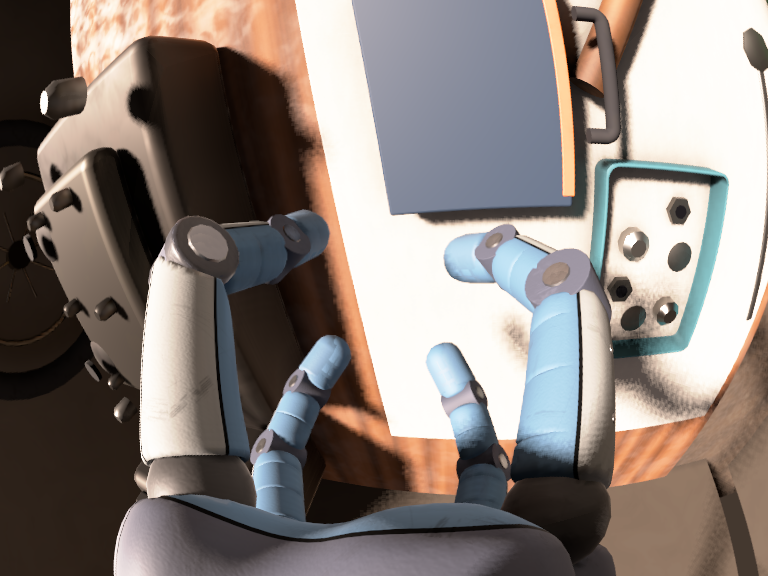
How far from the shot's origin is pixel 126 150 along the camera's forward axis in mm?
179

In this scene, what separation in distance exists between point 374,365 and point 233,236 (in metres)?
0.297

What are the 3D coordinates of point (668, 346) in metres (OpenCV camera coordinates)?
(0.289, 0.059, 0.238)

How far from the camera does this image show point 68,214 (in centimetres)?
17.8

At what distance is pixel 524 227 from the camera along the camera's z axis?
24.1 centimetres

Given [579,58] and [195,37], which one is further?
[195,37]

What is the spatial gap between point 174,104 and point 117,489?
2.279 metres

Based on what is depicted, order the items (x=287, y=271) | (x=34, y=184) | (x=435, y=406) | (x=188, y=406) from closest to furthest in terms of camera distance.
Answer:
(x=188, y=406)
(x=287, y=271)
(x=435, y=406)
(x=34, y=184)

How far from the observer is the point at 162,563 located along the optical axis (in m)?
0.021

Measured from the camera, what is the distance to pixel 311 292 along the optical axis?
0.330 metres

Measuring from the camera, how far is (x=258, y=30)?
0.206 m

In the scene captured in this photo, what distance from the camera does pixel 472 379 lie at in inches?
5.49

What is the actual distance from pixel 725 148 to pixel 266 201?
0.432m

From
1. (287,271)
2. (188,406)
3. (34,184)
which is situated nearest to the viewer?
(188,406)

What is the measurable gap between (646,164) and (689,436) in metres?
0.462

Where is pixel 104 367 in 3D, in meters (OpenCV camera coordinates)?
(-0.341, 0.097, 0.286)

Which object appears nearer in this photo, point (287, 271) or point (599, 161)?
point (287, 271)

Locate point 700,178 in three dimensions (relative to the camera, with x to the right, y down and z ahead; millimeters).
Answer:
(270, -94, 173)

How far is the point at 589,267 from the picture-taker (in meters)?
0.061

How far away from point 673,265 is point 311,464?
0.526 m

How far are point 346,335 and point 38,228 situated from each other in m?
0.358

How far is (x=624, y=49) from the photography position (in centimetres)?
13.6
